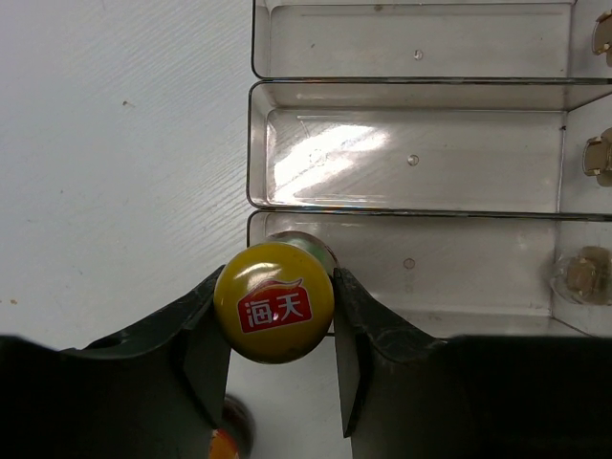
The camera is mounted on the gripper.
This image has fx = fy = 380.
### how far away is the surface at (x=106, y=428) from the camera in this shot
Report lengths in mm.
around 55 mm

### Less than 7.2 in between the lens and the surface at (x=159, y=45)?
no

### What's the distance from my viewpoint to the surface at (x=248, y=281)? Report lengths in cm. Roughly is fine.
around 11 cm

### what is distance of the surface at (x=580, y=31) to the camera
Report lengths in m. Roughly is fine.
around 0.26 m

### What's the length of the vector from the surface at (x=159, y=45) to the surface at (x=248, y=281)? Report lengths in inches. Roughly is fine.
around 10 in

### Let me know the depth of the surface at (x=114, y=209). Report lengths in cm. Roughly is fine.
around 30 cm

